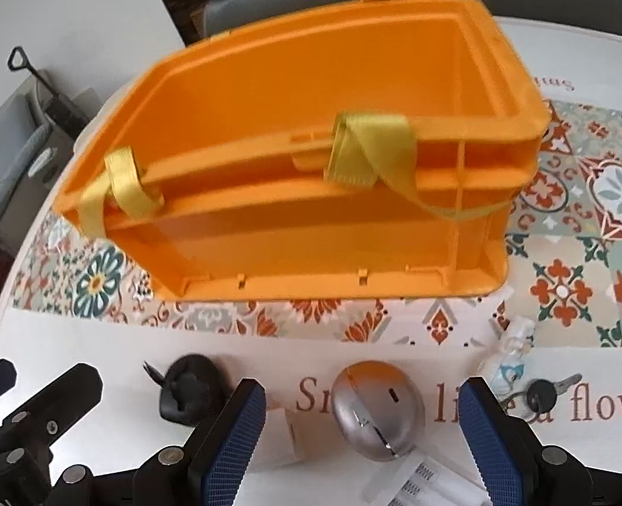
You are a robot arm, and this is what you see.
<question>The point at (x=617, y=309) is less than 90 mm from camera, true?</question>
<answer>No.</answer>
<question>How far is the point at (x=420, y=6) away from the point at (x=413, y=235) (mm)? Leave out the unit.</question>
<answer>186</answer>
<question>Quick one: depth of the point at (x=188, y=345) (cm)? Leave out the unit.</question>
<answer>28.3</answer>
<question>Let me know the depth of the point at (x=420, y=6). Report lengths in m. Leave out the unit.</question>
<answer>0.222</answer>
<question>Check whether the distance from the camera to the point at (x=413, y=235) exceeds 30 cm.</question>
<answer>No.</answer>
